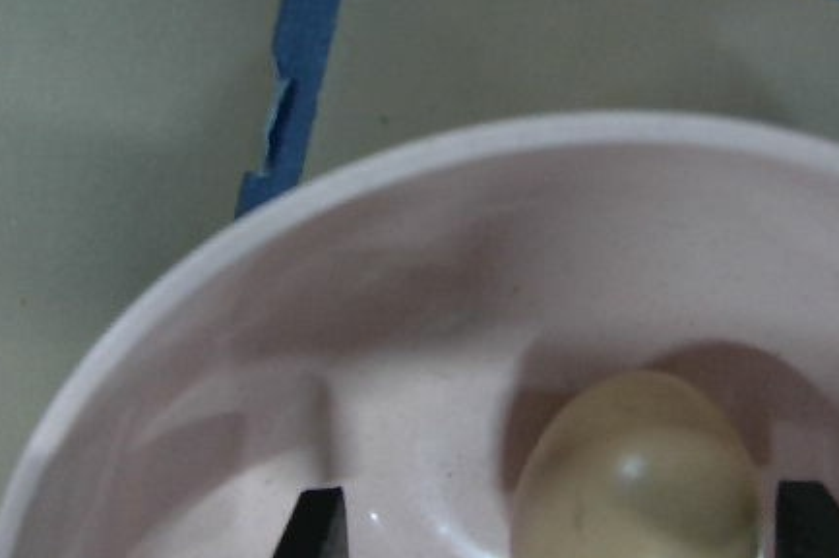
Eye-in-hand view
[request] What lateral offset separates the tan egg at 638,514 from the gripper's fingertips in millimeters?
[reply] 11 mm right
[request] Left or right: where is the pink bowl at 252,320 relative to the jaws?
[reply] Left
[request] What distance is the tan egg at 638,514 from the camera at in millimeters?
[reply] 140 mm
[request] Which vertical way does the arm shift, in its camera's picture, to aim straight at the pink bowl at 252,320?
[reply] Up
